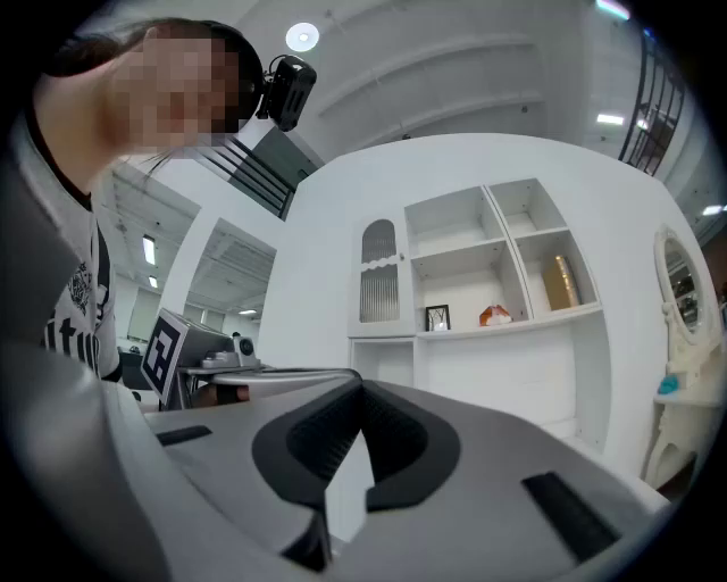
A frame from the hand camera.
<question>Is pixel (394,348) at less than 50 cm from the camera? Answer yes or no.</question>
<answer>no</answer>
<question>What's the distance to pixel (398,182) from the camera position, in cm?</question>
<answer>about 119.2 cm</answer>
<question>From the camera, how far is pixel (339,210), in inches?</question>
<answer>about 57.8 in</answer>
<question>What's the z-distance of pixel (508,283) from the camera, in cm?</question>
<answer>about 56.0 cm</answer>
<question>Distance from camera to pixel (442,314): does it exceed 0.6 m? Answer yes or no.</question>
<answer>yes</answer>
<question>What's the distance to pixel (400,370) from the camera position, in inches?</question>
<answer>about 29.8 in</answer>
